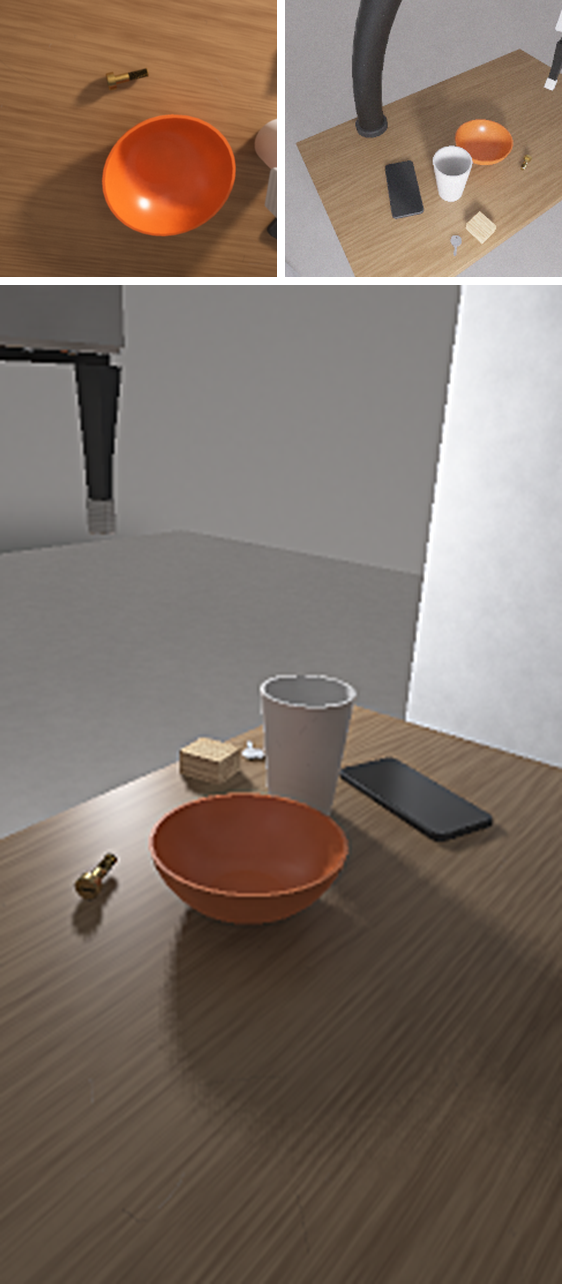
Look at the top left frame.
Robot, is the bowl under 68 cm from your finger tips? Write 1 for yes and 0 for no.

1

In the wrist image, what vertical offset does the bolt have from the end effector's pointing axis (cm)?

up 0.6

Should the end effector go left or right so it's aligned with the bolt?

right

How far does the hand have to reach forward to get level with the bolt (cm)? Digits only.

23.8

